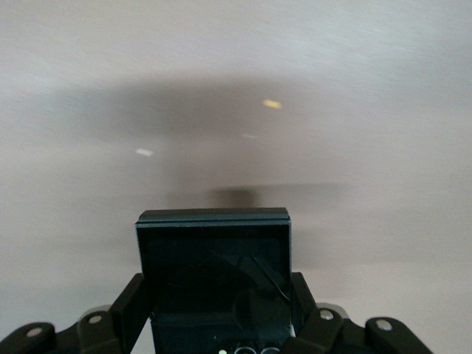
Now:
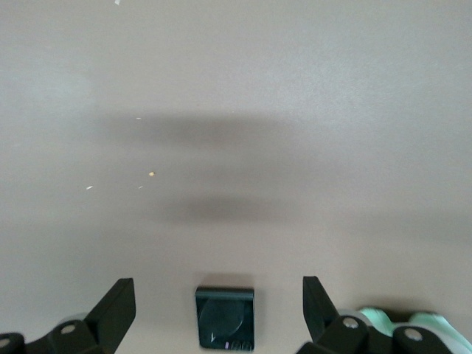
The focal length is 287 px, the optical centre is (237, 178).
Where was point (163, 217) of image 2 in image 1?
[299, 190]
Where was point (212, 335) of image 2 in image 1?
out of view
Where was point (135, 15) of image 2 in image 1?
out of view
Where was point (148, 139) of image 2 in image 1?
[264, 32]
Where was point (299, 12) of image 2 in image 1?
out of view
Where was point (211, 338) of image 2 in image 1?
out of view
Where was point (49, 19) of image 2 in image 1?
out of view
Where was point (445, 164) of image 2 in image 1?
out of view
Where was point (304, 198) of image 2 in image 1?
out of view
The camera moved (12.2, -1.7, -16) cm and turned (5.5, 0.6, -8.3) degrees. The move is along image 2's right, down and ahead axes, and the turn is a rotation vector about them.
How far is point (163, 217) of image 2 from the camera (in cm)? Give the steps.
Match in image 1: (299, 190)
Lens distortion: small
Without the rotation = (299, 190) rotated by (-5.5, -0.6, 8.3) degrees = (292, 226)
Disparity in x = 292 - 163 = 129 px
Pixels from centre = 292 - 237 = 55 px
Depth = (focal length × move right - pixels from centre × move ahead) / disparity = (287 × 12.2 - 55 × (-16)) / 129 = (3501.4 - (-880)) / 129 = 4381.4 / 129 = 34.0 cm
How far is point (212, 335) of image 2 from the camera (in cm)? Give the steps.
Match in image 1: out of view, so can't triangulate
Estimated depth ≈ 35.5 cm
